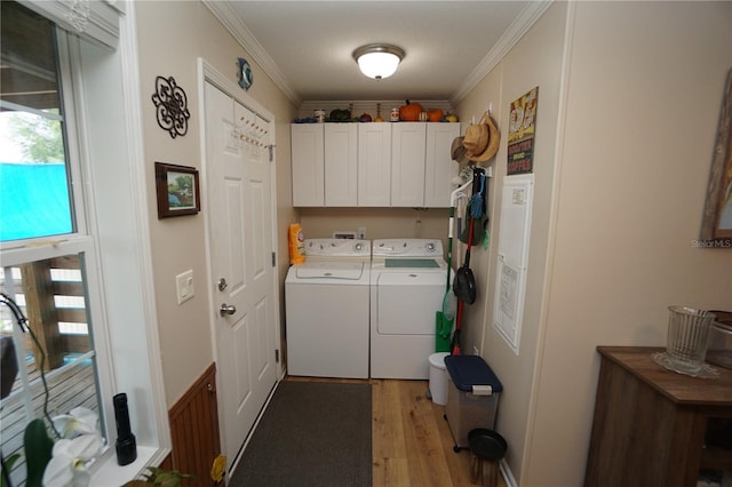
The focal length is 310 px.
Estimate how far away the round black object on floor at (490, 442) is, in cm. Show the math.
Opposite edges: (468, 445), (507, 445)
True size ≈ 21.4 cm
Apparent size = 507 - 468 = 39 px
Distance = focal length * true size / apparent size = 310 * 21.4 / 39 = 170.1 cm
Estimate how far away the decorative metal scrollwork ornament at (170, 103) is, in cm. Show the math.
Opposite edges: (160, 75), (175, 139)
True size ≈ 23.7 cm
Apparent size = sqrt((175 - 160)^2 + (139 - 75)^2) = 66 px
Distance = focal length * true size / apparent size = 310 * 23.7 / 66 = 111.3 cm
